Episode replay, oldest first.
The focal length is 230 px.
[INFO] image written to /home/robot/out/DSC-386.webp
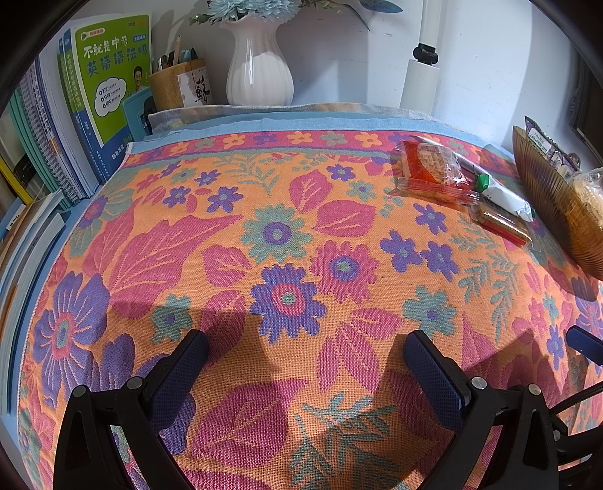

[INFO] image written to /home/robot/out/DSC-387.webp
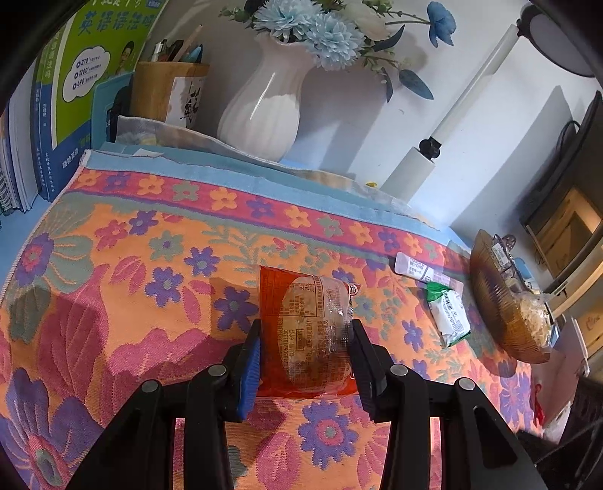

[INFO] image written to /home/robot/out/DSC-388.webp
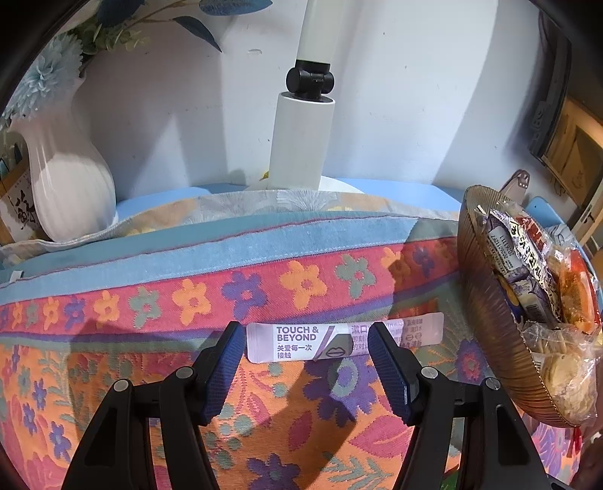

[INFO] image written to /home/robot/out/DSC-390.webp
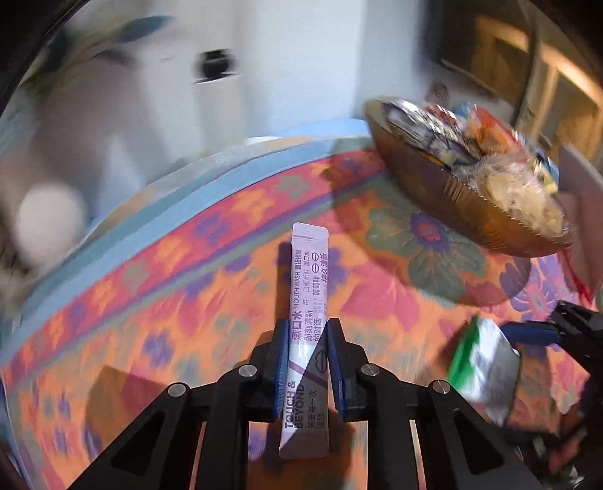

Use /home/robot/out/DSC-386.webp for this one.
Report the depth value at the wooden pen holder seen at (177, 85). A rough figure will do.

about 212mm

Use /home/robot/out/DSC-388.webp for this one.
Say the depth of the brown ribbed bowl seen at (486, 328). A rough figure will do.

about 114mm

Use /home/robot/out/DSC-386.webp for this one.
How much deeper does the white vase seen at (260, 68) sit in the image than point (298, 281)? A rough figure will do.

about 78mm

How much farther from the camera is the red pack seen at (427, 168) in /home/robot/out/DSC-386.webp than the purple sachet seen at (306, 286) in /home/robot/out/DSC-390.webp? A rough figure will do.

35mm

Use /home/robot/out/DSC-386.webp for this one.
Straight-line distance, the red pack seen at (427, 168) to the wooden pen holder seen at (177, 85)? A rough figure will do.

about 328mm

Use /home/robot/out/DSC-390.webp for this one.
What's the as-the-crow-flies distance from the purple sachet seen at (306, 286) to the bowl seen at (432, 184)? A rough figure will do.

about 104mm

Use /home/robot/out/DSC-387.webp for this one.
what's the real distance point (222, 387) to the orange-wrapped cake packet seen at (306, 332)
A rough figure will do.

about 49mm

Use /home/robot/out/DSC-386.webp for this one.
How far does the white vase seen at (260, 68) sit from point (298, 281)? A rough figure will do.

about 270mm

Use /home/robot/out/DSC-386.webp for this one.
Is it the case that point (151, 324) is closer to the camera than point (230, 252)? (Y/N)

Y

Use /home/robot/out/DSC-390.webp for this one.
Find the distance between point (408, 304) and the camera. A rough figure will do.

about 144mm

